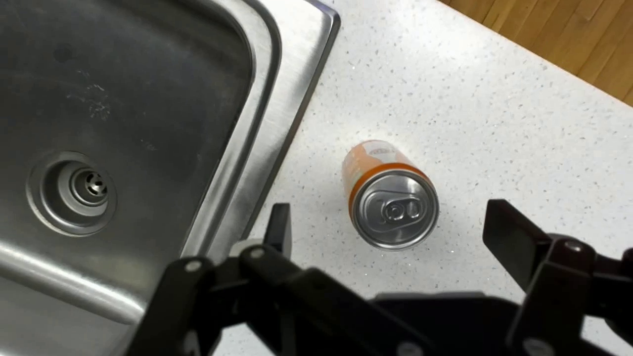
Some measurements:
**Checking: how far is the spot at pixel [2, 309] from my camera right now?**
37.3cm

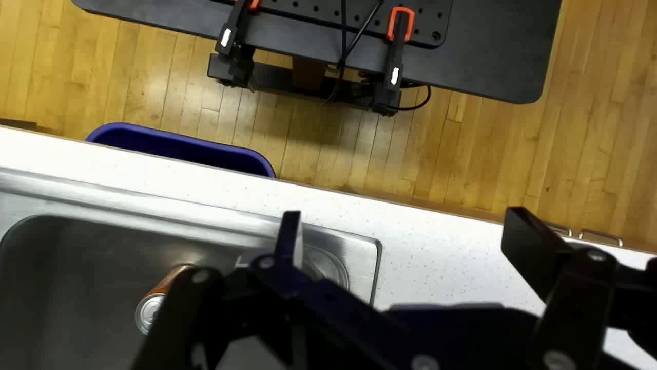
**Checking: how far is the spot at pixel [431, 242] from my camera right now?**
45.0cm

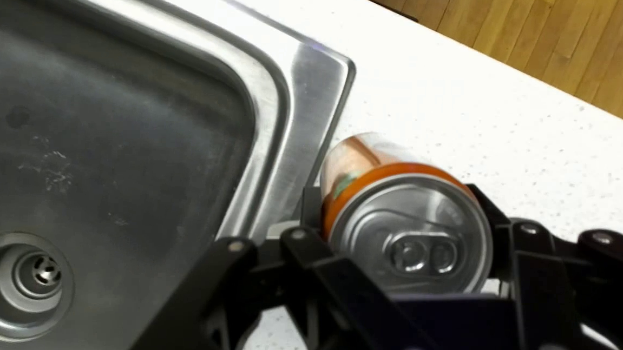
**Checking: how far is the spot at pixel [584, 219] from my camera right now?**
32.4cm

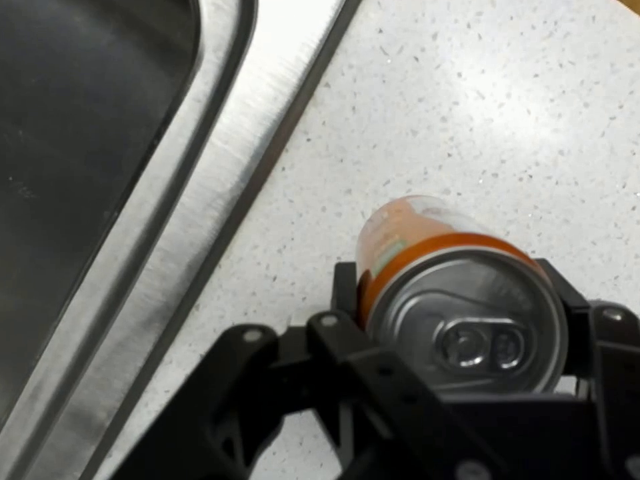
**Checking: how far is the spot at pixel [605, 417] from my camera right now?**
7.9cm

